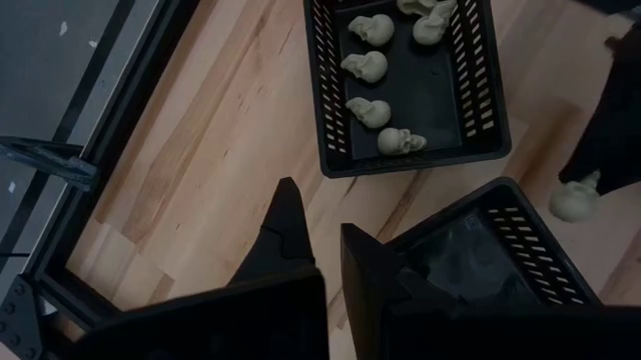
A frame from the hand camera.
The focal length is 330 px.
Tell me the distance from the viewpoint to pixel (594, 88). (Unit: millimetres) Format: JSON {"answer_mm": 226}
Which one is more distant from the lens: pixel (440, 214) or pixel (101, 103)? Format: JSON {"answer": "pixel (101, 103)"}
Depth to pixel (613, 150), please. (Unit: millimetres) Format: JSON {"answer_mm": 174}
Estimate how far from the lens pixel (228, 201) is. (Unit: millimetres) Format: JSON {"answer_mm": 280}
